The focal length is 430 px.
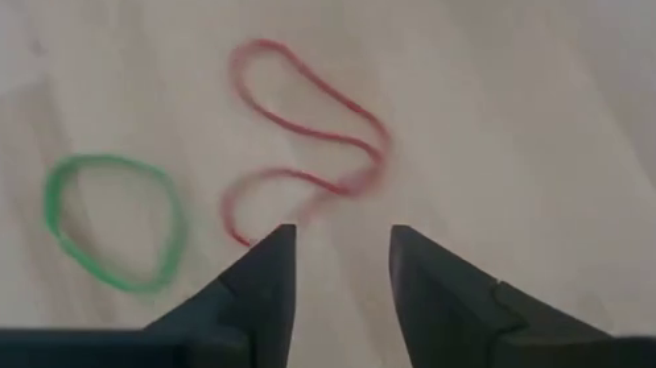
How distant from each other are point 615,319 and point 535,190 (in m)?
0.061

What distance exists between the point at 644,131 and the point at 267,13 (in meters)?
0.181

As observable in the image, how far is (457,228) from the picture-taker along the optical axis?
186 millimetres

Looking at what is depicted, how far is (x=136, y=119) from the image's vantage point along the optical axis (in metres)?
0.185

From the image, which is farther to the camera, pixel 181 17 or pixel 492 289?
pixel 181 17

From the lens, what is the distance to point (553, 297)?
0.182 m

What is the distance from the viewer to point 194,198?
0.590ft

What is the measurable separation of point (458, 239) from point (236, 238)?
9.3cm

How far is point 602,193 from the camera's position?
0.636ft

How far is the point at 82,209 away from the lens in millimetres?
175

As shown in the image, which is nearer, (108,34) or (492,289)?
(492,289)

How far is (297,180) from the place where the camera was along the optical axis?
0.185 meters

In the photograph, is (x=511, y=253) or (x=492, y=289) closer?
(x=492, y=289)

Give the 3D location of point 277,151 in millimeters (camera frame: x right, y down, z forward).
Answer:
(-22, -14, 187)

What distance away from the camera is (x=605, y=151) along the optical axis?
198mm

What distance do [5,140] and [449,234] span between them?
0.197 metres

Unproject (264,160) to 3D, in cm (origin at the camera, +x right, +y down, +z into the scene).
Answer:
(-2.8, -1.0, 18.6)
